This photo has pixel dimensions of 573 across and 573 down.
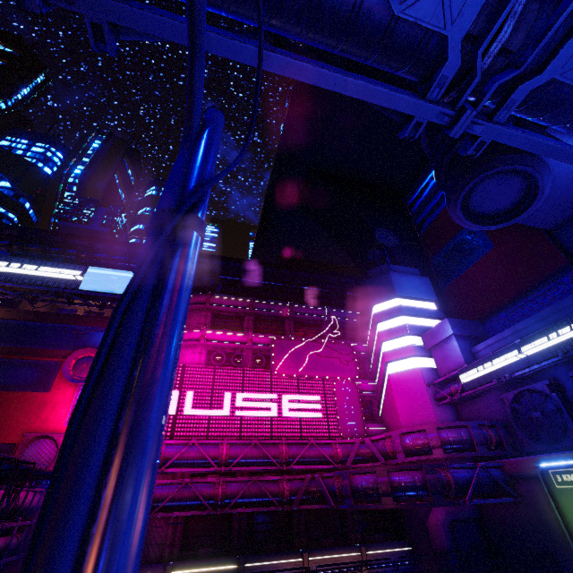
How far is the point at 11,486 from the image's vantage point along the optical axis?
1349 cm

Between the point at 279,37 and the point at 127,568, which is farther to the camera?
the point at 279,37

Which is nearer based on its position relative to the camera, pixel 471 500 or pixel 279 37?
pixel 279 37

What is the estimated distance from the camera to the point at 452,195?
20109 mm

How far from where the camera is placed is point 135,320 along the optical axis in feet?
2.19

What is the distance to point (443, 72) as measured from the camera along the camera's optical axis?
347cm

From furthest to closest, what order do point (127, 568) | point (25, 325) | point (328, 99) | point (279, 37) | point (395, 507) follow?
point (328, 99) > point (25, 325) > point (395, 507) > point (279, 37) > point (127, 568)

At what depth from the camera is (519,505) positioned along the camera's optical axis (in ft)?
61.0

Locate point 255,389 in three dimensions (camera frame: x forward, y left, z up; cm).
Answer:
(2822, 304, -1010)

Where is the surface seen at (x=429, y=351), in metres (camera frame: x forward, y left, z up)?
(31.08, -15.49, -7.04)

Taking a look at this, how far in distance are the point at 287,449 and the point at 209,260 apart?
28271 millimetres

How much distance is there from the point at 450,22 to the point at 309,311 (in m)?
34.0

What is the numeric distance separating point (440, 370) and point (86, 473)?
1309 inches

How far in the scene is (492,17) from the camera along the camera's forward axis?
3170 mm

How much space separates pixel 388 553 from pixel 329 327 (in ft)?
70.9

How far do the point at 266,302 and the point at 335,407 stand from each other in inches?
562

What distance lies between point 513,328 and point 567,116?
24.6 metres

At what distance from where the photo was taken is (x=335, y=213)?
181ft

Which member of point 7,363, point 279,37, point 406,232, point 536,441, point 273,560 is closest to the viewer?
point 279,37

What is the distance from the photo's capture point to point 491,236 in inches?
1298

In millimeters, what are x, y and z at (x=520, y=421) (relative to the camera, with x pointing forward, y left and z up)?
(21359, -17455, -10046)

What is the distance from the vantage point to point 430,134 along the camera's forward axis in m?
28.2

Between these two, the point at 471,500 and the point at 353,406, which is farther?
the point at 353,406
